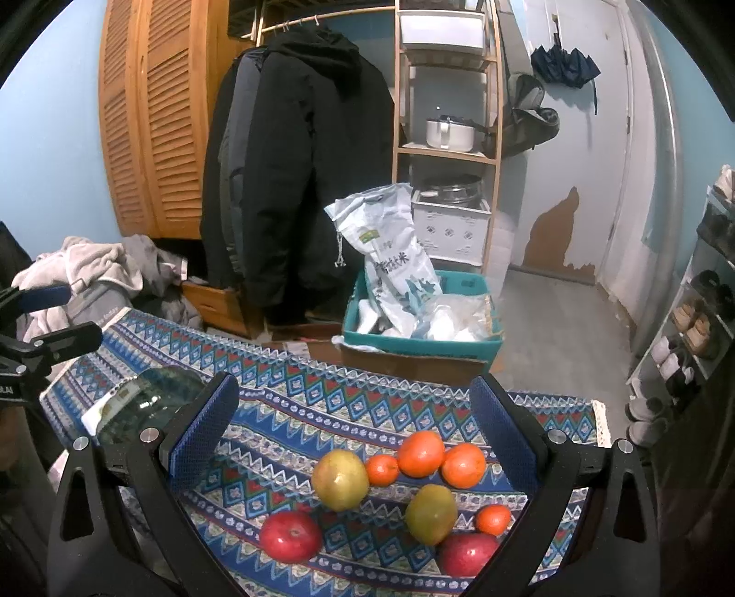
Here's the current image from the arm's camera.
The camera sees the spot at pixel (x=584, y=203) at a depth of 117 centimetres.
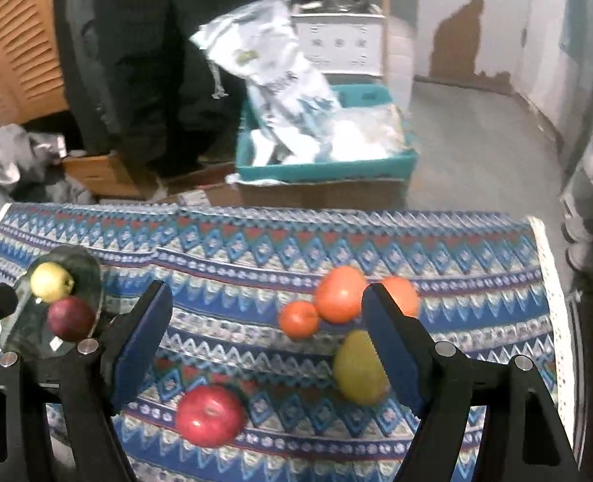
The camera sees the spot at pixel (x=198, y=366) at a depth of 33 centimetres.
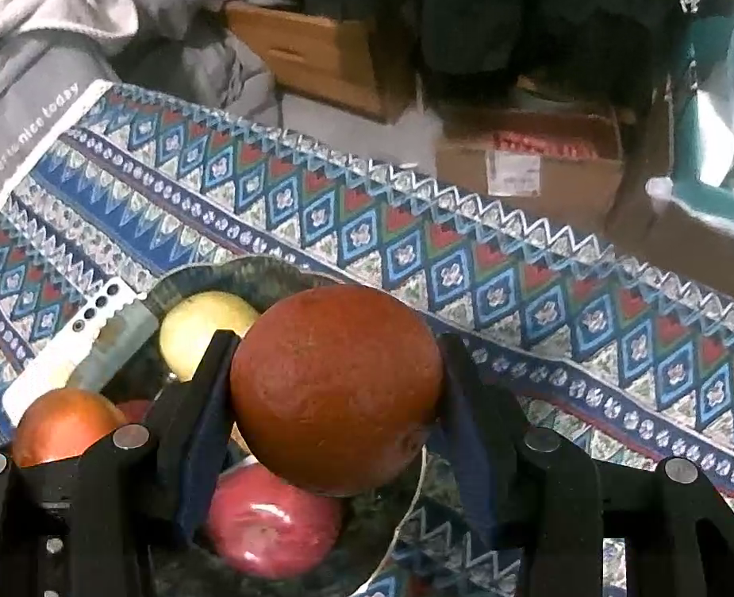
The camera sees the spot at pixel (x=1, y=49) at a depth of 37 centimetres.
